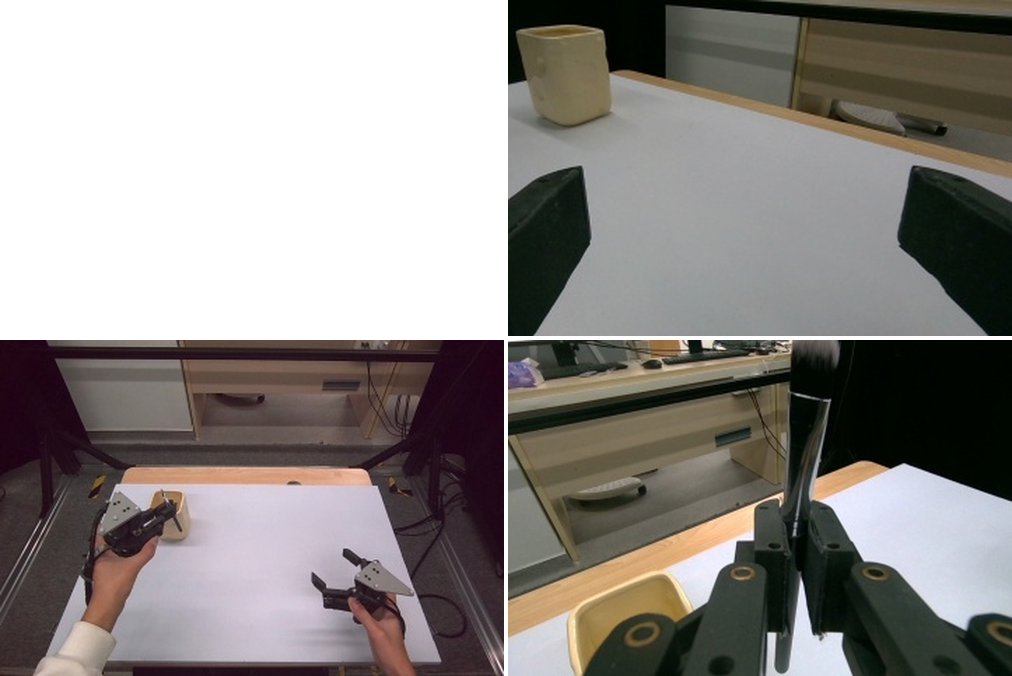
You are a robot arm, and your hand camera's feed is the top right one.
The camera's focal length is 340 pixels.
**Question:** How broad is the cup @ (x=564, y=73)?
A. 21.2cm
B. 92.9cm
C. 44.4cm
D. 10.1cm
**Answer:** D. 10.1cm

